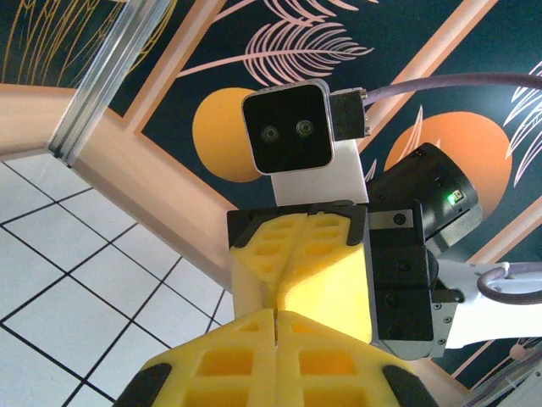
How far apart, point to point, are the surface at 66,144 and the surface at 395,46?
63 centimetres

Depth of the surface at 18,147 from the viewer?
56 centimetres

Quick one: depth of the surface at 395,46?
56 centimetres

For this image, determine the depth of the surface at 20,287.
37 centimetres

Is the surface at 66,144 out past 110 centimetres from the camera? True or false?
False

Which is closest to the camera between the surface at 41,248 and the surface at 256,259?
The surface at 256,259

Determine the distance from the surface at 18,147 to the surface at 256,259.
62 centimetres

